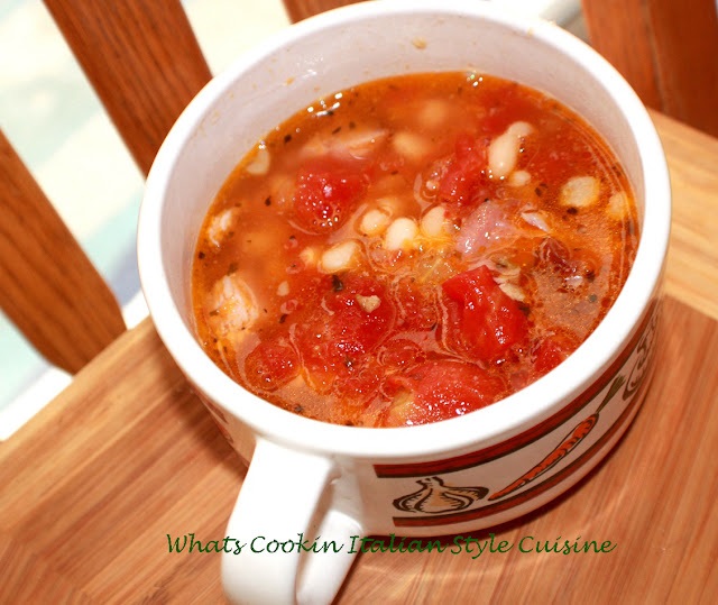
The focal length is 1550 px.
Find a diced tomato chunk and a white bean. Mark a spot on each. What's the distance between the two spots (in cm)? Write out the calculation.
Diced tomato chunk: pixel (443, 392), depth ≈ 32.2 cm
White bean: pixel (507, 149), depth ≈ 36.4 cm
Difference in the image plane ≈ 5.7 cm
Depth difference = 36.4 − 32.2 = 4.2 cm
Straight-line distance = √(difference in the image plane² + depth difference²) = √(5.7² + 4.2²) = 7.1 cm
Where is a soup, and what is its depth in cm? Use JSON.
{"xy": [411, 248], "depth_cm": 35.5}
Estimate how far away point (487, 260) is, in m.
0.346
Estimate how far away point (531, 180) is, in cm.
36.1
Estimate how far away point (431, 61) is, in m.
0.380
